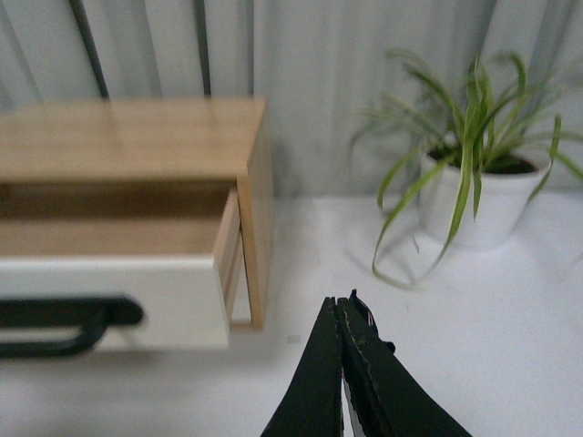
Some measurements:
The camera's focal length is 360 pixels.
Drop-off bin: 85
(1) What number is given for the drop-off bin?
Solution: 85
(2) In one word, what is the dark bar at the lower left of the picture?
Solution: Handle
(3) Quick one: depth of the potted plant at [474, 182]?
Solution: 0.461 meters
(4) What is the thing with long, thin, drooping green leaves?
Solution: A potted plant
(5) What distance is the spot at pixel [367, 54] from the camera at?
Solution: 0.552 meters
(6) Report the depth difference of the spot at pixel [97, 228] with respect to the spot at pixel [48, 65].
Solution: -0.164 meters
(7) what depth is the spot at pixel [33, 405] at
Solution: 0.356 meters
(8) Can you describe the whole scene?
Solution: A wooden cabinet with an open, white-fronted drawer stands on the left of a white surface, and a green plant in a white pot is on the right. Pale grey vertical folds or panels fill the background. A black gripper reaches in from the bottom.
